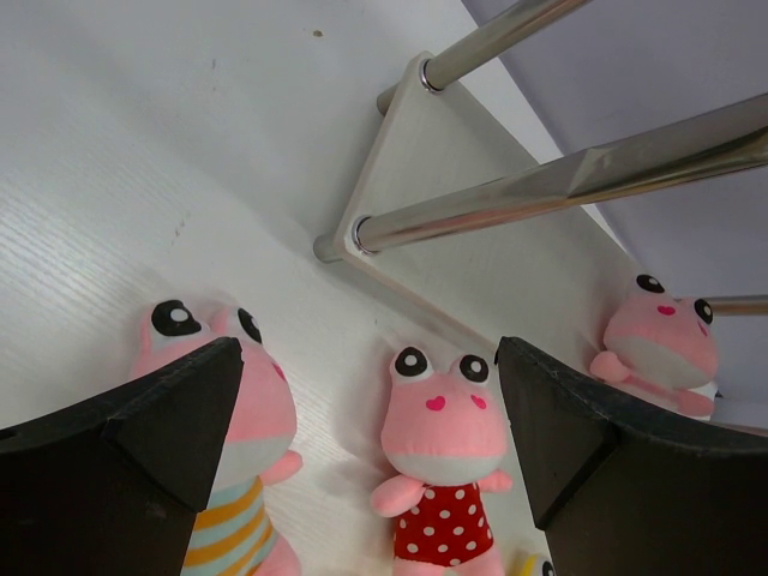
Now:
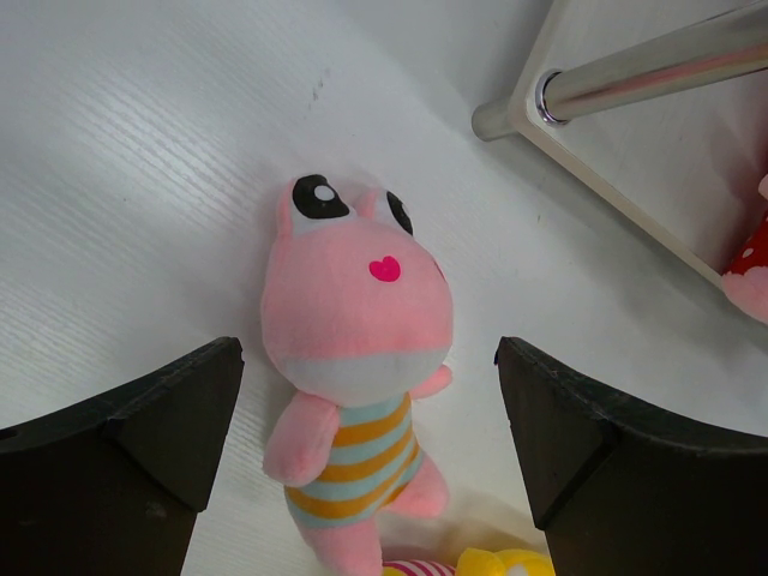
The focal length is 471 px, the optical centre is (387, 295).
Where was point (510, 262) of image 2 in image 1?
[354, 359]
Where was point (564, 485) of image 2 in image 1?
on the gripper
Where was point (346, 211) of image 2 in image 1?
[198, 328]
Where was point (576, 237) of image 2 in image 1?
[409, 335]
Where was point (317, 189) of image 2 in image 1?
[173, 312]
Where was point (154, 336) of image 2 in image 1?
hidden
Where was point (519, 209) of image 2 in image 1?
[358, 315]
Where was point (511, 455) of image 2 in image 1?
[369, 532]
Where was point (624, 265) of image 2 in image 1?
[453, 355]
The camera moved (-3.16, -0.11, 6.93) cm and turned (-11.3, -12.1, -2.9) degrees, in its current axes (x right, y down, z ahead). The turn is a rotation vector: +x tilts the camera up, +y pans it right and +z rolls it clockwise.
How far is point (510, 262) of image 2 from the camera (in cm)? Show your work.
In image 1: (354, 359)
Lens distortion: small
Without the rotation = (354, 359) rotated by (11.3, 12.1, 2.9) degrees = (453, 266)
Parallax in x = 453 - 510 = -57 px
Pixels from centre = 453 - 387 = 66 px
Depth = (focal length × move right - pixels from centre × move ahead) / parallax = (471 × (-3.16) - 66 × 6.93) / (-57) = (-1488.36 - 457.38) / (-57) = -1945.74 / (-57) = 34.1 cm
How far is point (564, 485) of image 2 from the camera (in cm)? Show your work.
In image 1: it moves with the camera, so can't triangulate
Estimated depth ≈ 9.7 cm
